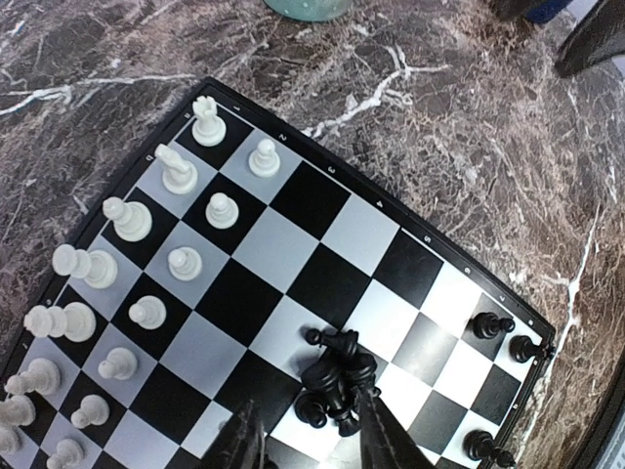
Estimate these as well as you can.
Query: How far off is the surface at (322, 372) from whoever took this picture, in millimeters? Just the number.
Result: 141
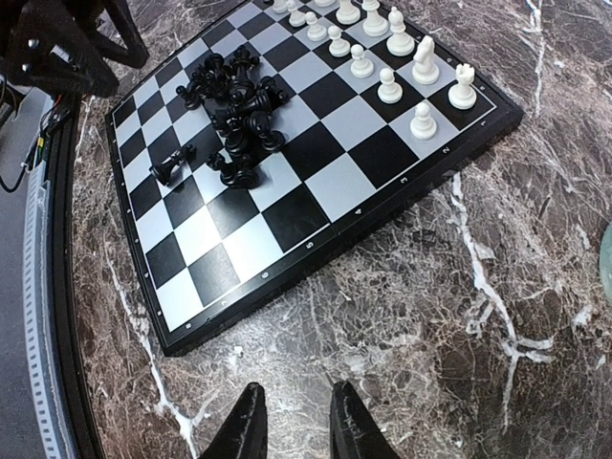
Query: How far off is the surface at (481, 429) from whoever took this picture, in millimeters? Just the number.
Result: 137
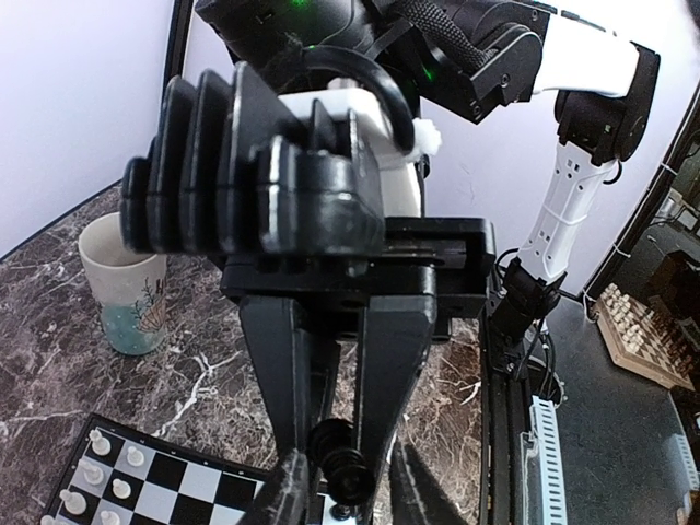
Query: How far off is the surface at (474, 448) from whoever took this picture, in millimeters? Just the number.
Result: 389
